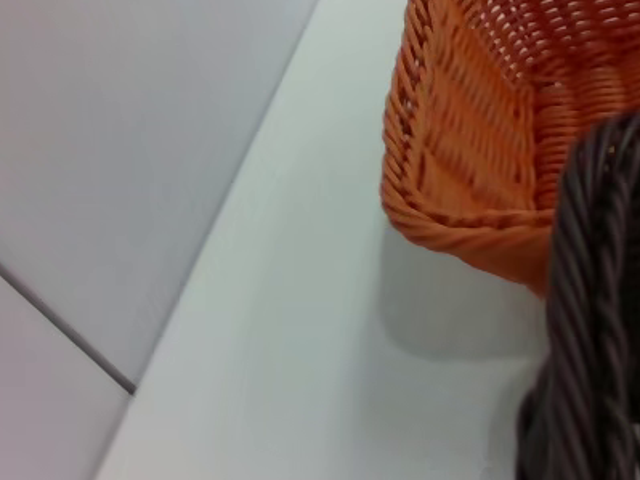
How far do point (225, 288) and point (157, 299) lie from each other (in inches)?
1.42

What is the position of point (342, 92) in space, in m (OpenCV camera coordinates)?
(0.014, -0.091, 0.601)

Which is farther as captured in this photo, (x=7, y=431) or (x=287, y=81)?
(x=287, y=81)

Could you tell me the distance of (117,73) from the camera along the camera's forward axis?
1.611 feet

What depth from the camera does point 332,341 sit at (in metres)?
0.482

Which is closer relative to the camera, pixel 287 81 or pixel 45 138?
pixel 45 138

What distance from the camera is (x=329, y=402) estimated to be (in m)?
0.461

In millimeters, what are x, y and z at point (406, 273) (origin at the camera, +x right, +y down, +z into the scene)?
(44, 17, 490)

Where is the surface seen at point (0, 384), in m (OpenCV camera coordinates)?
(-0.138, 0.062, 0.437)

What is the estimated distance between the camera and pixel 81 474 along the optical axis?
19.15 inches

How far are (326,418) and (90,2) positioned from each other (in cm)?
22.6

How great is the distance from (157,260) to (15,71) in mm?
136

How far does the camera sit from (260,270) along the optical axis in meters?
0.534

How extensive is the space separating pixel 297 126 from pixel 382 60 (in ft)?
0.221

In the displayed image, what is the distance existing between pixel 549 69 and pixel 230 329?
0.227 meters

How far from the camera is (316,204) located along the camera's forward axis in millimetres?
548

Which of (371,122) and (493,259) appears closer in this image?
(493,259)

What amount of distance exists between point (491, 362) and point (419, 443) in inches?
1.92

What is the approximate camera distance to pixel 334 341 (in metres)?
0.482

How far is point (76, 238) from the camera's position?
471mm

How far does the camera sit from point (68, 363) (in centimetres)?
47.5
